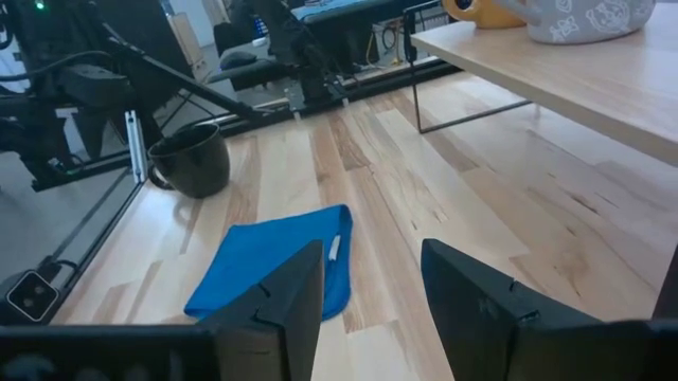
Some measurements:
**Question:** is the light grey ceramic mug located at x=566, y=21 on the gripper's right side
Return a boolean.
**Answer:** true

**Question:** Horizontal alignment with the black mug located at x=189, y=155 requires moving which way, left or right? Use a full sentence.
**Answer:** To grasp the black mug located at x=189, y=155, the jaws have to slide left.

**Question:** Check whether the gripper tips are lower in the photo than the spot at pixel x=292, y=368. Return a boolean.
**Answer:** False.

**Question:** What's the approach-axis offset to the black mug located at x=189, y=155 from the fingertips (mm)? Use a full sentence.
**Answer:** The along-axis distance from the fingertips to the black mug located at x=189, y=155 works out to 373 millimeters.

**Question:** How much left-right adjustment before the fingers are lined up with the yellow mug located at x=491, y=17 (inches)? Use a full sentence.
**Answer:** The side offset from the fingertips to the yellow mug located at x=491, y=17 works out to 6.3 inches right.

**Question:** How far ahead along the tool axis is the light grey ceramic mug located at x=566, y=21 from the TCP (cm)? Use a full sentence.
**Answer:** Along where the gripper points, the separation between its tips and the light grey ceramic mug located at x=566, y=21 is 21.3 centimeters.

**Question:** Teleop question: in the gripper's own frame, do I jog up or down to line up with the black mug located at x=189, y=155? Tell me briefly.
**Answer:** Shift down.

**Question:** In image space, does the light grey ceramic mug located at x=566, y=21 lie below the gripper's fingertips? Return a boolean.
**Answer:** False.

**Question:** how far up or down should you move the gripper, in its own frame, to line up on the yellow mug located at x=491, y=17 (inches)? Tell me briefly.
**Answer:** Shift 4.1 inches up.

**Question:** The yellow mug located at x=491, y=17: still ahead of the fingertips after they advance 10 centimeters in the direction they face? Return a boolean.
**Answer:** true

